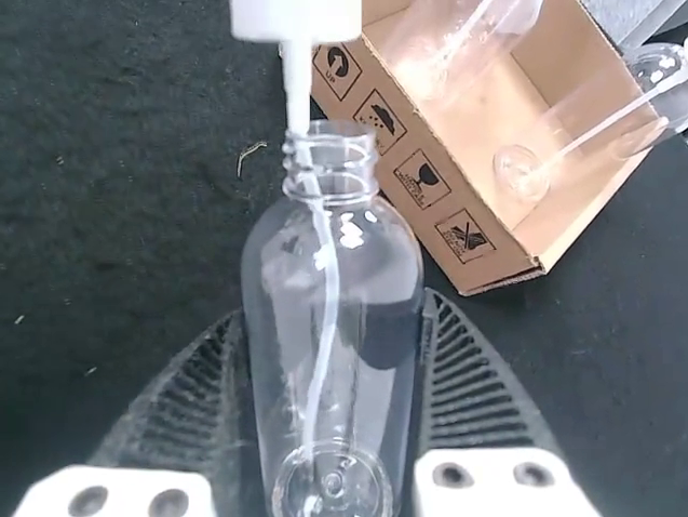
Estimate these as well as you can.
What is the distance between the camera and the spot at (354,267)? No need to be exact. 11 cm
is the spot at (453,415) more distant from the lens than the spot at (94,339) No
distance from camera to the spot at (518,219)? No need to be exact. 27 cm
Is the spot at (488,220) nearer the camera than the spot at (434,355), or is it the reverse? The spot at (434,355)
